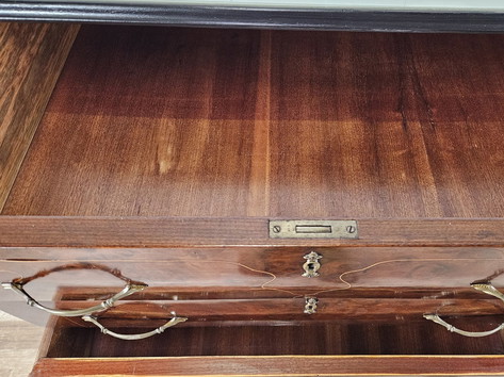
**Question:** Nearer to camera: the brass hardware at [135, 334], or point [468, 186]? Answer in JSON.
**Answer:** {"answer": "point [468, 186]"}

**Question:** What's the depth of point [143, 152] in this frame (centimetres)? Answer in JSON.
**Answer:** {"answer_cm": 88.5}

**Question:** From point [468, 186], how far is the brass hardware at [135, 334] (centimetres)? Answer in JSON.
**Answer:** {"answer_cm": 44.2}

